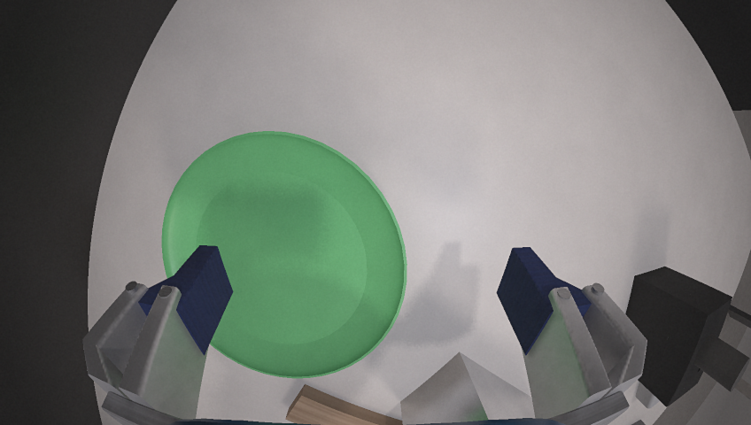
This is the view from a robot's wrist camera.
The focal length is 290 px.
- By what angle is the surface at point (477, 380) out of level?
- Approx. 90 deg
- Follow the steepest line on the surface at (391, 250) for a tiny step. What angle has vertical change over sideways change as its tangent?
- Approx. 28 deg
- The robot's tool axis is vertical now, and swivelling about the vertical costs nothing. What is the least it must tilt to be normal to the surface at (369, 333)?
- Approx. 28 deg
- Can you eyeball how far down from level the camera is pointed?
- Approx. 80 deg
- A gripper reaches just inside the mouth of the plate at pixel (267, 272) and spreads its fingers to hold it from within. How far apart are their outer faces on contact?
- Approx. 5.4 in
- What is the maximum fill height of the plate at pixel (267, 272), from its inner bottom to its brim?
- Approx. 0.4 in
